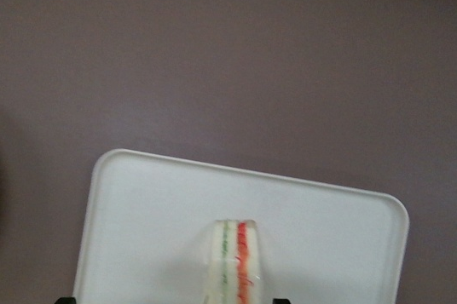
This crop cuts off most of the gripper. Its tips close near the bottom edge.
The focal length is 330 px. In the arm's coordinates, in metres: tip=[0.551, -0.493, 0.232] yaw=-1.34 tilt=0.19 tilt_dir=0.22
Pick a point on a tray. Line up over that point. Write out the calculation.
Tray: pixel (140, 202)
Spot straight below the gripper: (190, 245)
Error right in the image: about -0.061 m
Error up in the image: about 0.052 m
Image right, in the arm's axes = (cos(yaw), sin(yaw)) = (cos(-1.34), sin(-1.34)) = (0.229, -0.973)
Image up, in the arm's axes = (-sin(yaw), cos(yaw)) = (0.973, 0.229)
Move = error right * image right + error up * image up = -0.061 * (0.229, -0.973) + 0.052 * (0.973, 0.229) = (0.037, 0.071) m
New position = tip + move = (0.551, -0.493) + (0.037, 0.071) = (0.588, -0.422) m
Length of the move = sqrt(0.037^2 + 0.071^2) = 0.080 m
Already lined up (within 0.02 m)? 0.080 >= 0.02, so no
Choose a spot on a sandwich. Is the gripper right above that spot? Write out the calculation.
Sandwich: pixel (231, 283)
Spot straight below the gripper: (190, 245)
Error right in the image: about 0.042 m
Error up in the image: about -0.030 m
Image right, in the arm's axes = (cos(yaw), sin(yaw)) = (cos(-1.34), sin(-1.34)) = (0.229, -0.973)
Image up, in the arm's axes = (-sin(yaw), cos(yaw)) = (0.973, 0.229)
Move = error right * image right + error up * image up = 0.042 * (0.229, -0.973) + (-0.030) * (0.973, 0.229) = (-0.020, -0.048) m
New position = tip + move = (0.551, -0.493) + (-0.020, -0.048) = (0.531, -0.541) m
Length of the move = sqrt((-0.020)^2 + (-0.048)^2) = 0.052 m
Lined up (within 0.02 m)? 0.052 >= 0.02, so no
